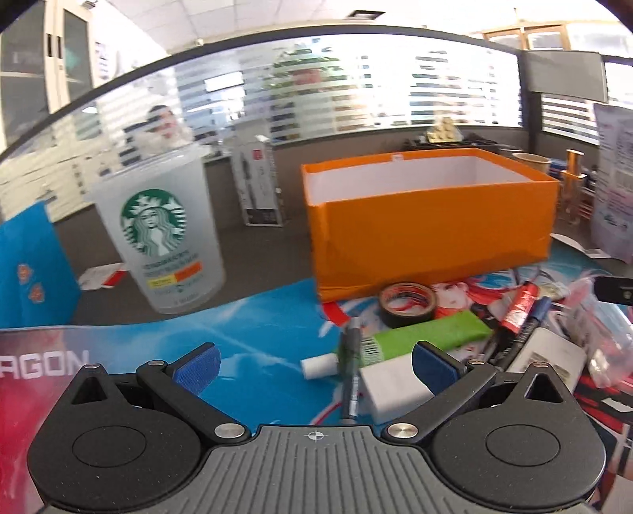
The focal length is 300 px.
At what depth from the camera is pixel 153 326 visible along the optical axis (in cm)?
29.5

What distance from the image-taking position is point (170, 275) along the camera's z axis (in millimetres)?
294

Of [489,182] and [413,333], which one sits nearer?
[413,333]

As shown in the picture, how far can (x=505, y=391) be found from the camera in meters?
0.076

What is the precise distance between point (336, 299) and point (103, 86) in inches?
21.86

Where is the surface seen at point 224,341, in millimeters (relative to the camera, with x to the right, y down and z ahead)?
(-89, 65, 268)

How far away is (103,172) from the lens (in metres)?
0.432

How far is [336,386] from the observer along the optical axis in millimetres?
208

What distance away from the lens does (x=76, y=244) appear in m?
0.469

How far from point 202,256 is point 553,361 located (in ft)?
1.160

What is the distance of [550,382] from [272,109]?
20.91 inches

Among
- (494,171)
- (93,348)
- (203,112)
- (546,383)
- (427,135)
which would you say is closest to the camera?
(546,383)

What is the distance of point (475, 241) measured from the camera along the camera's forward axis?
0.270 metres

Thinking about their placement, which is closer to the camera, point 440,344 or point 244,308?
point 440,344

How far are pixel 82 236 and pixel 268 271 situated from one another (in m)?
0.442

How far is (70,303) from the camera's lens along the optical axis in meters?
0.356

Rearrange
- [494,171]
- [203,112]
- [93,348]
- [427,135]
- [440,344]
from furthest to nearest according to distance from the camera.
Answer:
[427,135] > [203,112] > [494,171] > [93,348] > [440,344]

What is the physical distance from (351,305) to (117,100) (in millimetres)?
532

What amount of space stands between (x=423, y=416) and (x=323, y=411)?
14.5 cm

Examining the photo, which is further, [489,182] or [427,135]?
[427,135]

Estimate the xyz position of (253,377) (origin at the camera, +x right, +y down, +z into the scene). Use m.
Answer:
(-0.053, 0.085, 0.226)

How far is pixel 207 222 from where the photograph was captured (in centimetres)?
32.2

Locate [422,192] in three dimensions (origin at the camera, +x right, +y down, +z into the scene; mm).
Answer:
(93, -72, 244)
